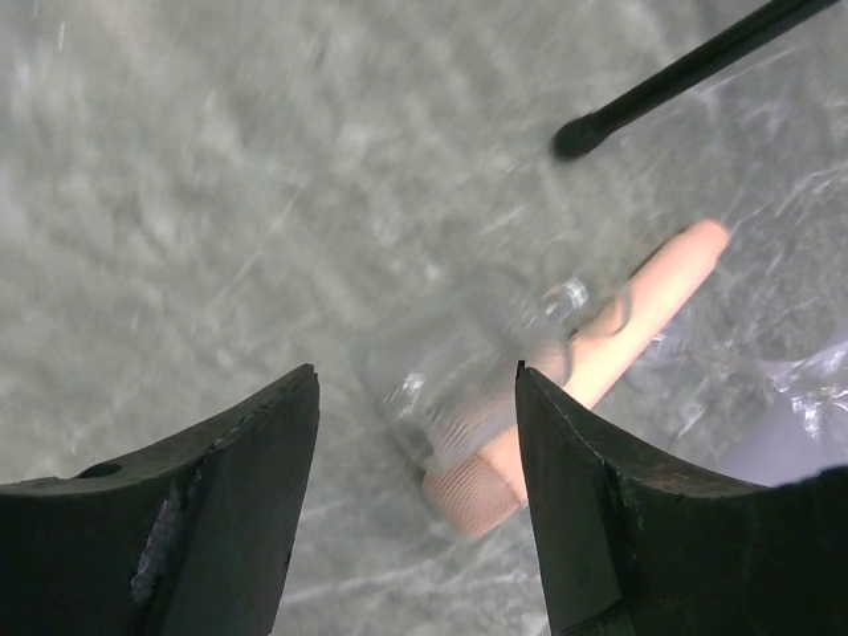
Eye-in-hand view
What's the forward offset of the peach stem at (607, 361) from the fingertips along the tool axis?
The peach stem at (607, 361) is 0.077 m ahead.
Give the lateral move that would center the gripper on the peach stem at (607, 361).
About 0.096 m to the right, I think.
